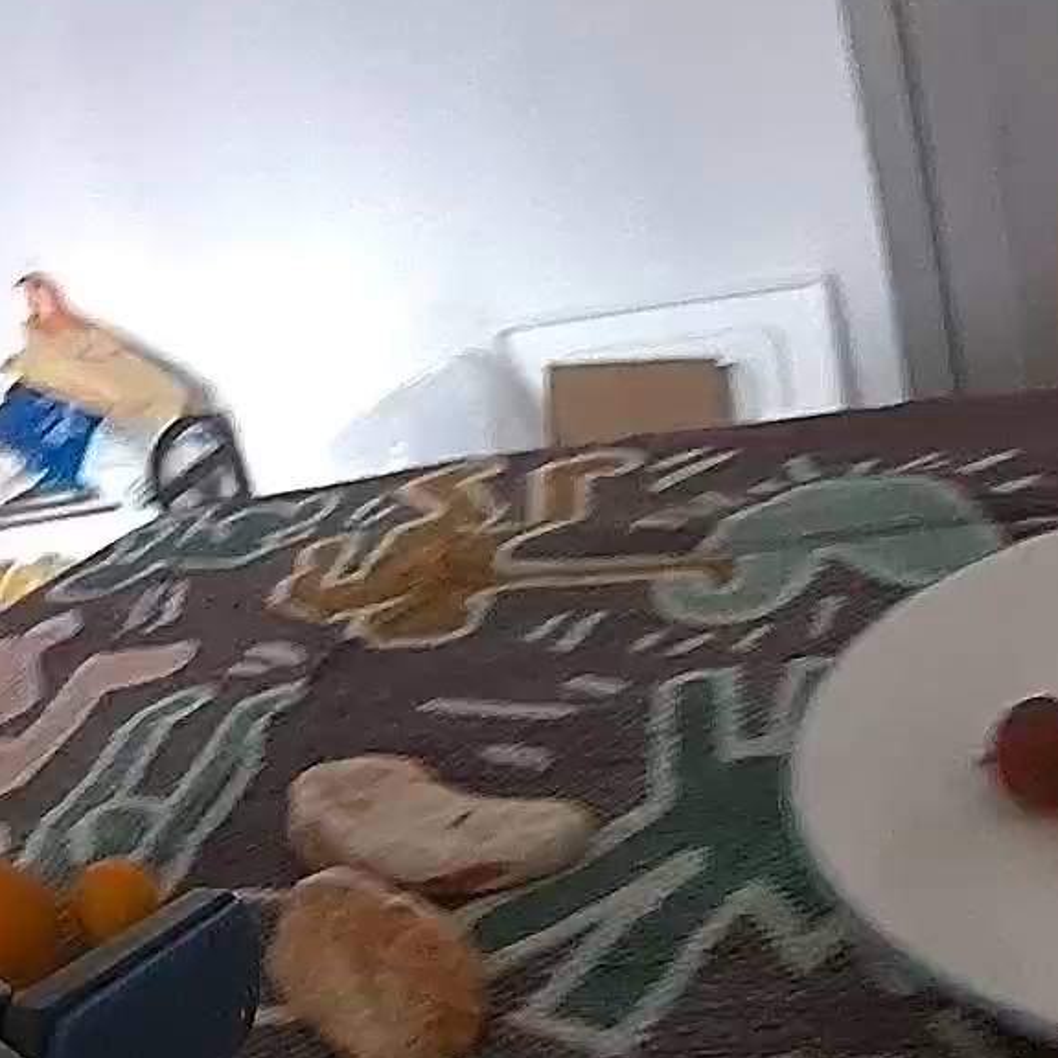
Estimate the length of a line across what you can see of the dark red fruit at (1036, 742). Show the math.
Actual span ≈ 2.4 cm
Opposite edges: (1036, 698), (1036, 810)
Apparent span = 810 − 698 = 112 px
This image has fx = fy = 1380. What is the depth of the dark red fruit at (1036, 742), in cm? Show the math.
Distance from the camera = focal length × actual span / apparent span = 1380 × 2.4 / 112 = 29.6 cm
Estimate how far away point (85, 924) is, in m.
0.31
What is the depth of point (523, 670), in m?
0.42
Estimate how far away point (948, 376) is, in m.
1.76
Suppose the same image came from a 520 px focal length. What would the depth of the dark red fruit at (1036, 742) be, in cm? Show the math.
Distance from the camera = focal length × actual span / apparent span = 520 × 2.4 / 112 = 11.1 cm
